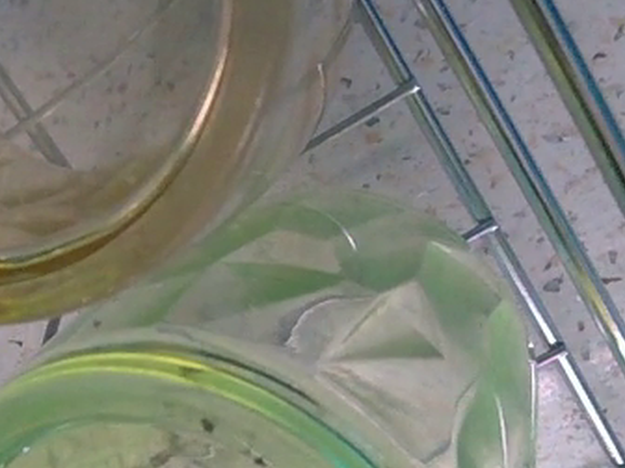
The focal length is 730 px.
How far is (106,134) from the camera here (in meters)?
0.160

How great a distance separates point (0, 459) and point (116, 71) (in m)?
0.102

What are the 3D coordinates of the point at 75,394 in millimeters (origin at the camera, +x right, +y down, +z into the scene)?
(-24, 16, 71)

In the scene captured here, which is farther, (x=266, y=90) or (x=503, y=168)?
(x=503, y=168)

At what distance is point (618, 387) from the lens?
17.2 cm

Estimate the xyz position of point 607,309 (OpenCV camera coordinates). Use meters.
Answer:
(0.065, 0.017, 0.167)

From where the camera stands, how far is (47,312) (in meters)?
0.060

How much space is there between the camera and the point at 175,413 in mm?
72

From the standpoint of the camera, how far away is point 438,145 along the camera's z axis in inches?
6.27

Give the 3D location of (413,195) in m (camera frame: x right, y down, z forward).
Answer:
(0.022, -0.008, 0.162)

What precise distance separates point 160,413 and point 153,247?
22mm

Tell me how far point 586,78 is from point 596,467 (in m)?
0.091

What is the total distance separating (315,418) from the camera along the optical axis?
0.072 metres

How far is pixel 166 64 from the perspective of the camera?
0.512 ft

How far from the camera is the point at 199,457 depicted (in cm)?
7.4

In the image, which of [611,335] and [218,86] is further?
[611,335]

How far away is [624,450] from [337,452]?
0.129 m

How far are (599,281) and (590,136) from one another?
0.106 feet

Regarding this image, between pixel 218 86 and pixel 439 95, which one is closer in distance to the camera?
pixel 218 86

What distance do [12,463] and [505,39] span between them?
0.124 metres

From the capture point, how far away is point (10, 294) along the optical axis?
5.9 cm
